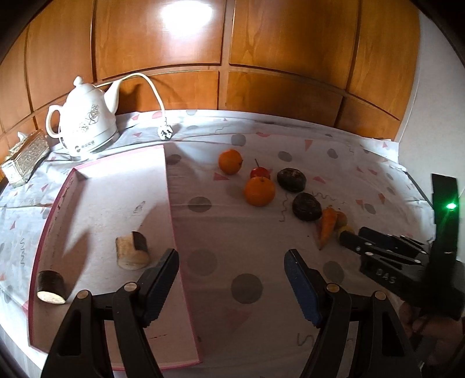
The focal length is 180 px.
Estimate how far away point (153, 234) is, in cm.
18.7
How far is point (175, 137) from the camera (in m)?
0.365
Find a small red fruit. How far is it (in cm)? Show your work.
Location: (259, 171)
Opposite edges: (250, 171), (269, 173)
Apparent size = √((269 − 250)² + (173 − 171)²) = 19 px
Actual size ≈ 2.9 cm
Depth = focal length × actual size / apparent size = 180 × 2.9 / 19 = 27.5 cm
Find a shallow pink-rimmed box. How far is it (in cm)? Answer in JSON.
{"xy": [109, 197], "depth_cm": 22.0}
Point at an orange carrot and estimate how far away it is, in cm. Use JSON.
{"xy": [330, 215], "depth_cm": 20.7}
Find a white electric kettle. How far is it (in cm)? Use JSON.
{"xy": [87, 129], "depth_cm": 27.0}
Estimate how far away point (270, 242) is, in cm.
19.8
